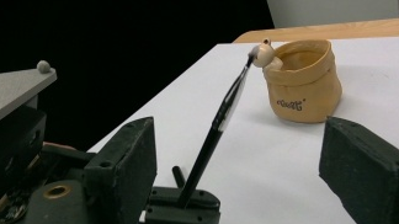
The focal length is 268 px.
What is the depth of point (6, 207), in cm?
12.8
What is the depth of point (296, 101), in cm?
29.7
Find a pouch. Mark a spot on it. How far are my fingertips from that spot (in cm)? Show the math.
Where the fingertips would meet: pixel (235, 138), depth: about 11.2 cm
Pouch: pixel (302, 86), depth: about 28.2 cm
Forward = object depth - fingertip depth = 28.2 - 11.2 = 17.0 cm
Right of the fingertips: about 8.4 cm
Down from the fingertips: about -4.2 cm
Straight-line distance = sqrt(forward^2 + right^2 + down^2) = sqrt(17.0^2 + 8.4^2 + (-4.2)^2) = 19.4 cm
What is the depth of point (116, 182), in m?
0.068
